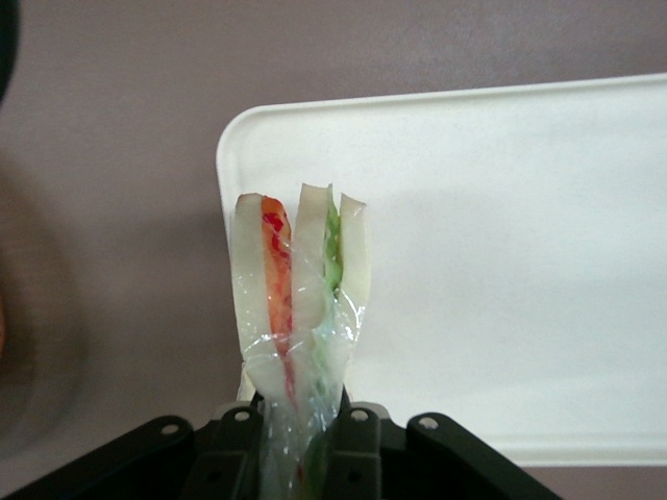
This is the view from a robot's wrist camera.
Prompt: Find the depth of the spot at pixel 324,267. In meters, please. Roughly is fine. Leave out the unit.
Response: 0.16

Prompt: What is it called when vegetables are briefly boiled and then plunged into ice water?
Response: Blanching

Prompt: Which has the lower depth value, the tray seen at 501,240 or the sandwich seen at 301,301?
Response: sandwich

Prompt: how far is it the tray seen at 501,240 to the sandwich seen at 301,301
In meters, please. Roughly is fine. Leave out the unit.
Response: 0.17

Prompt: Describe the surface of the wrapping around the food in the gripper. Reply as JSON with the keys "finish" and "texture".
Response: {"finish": "clear and shiny", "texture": "wrinkled"}

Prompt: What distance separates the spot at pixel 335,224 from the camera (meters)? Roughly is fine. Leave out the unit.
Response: 0.17

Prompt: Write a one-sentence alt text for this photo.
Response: A black gripper holds a plastic-wrapped sandwich with red and green fillings over a white tray.

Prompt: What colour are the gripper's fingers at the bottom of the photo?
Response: Black

